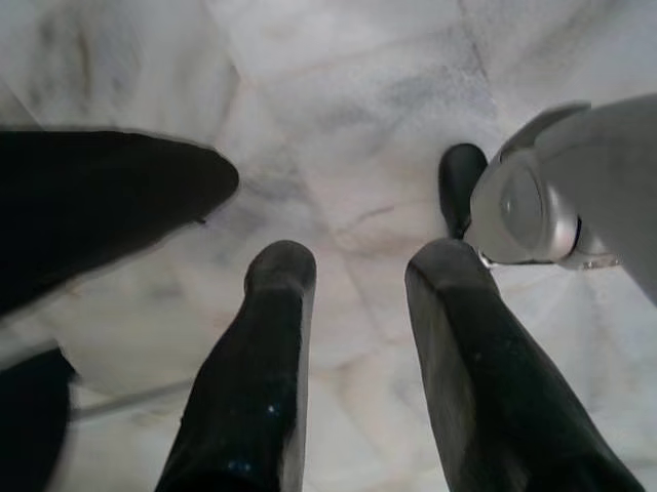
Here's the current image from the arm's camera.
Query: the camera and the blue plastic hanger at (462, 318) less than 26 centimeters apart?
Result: There isn't a blue plastic hanger in this view.
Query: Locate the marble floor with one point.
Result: (339, 92)
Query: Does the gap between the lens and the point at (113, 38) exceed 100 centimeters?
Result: nope
